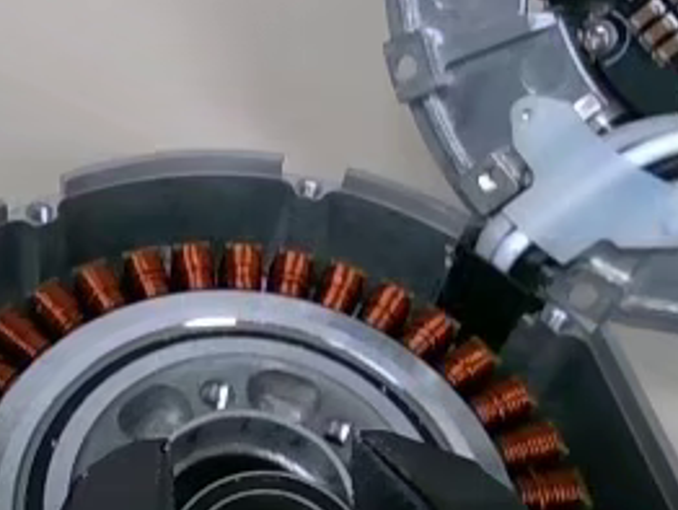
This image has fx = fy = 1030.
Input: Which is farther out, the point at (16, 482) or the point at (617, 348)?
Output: The point at (617, 348).
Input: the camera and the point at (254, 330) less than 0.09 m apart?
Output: No.
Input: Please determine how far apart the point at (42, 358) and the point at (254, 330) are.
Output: 0.025 m.
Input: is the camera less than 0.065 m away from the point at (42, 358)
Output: No.
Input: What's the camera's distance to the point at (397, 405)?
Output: 0.117 m.
